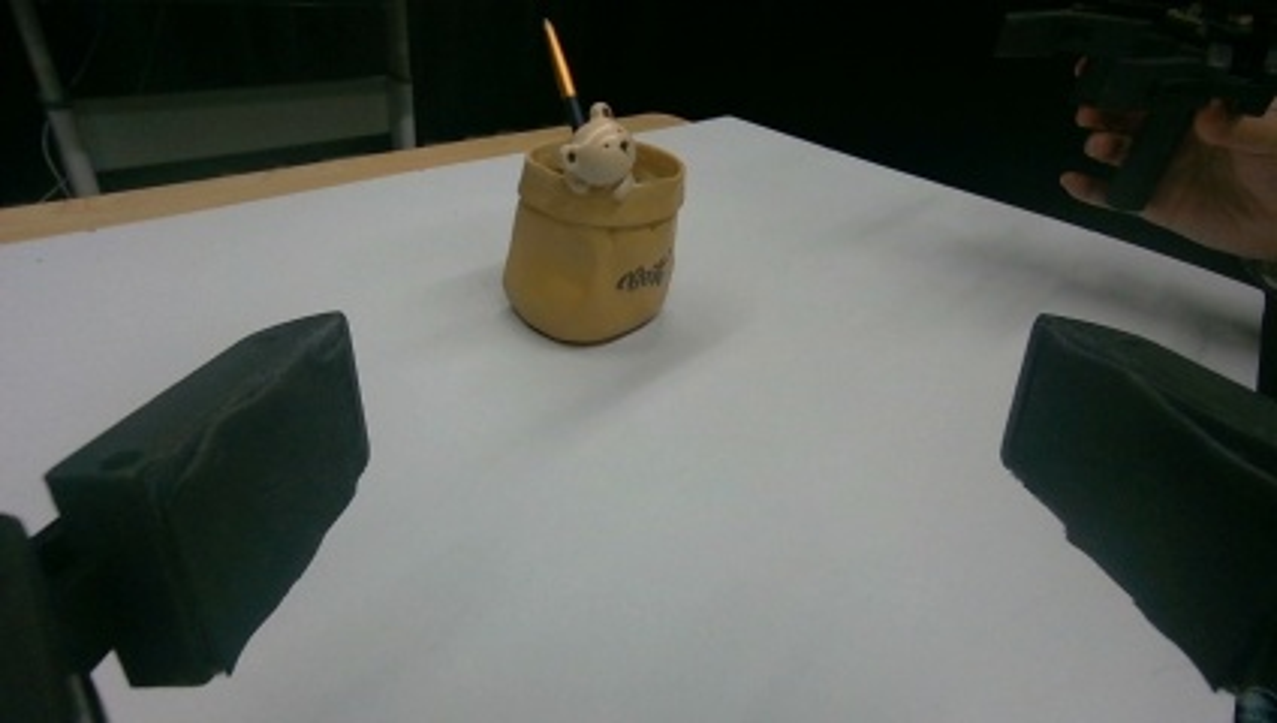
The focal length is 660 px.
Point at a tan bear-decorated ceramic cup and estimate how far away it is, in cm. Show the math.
Position in the image: (588, 278)
Endpoints: (512, 230), (674, 252)
Size in pixels = sqrt((674 - 512)**2 + (252 - 230)**2) = 163 px
Real size ~ 7.6 cm
Depth = focal length * real size / size in pixels = 660 * 7.6 / 163 = 30.8 cm
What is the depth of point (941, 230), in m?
0.53
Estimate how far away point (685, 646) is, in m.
0.19
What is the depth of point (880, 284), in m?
0.42
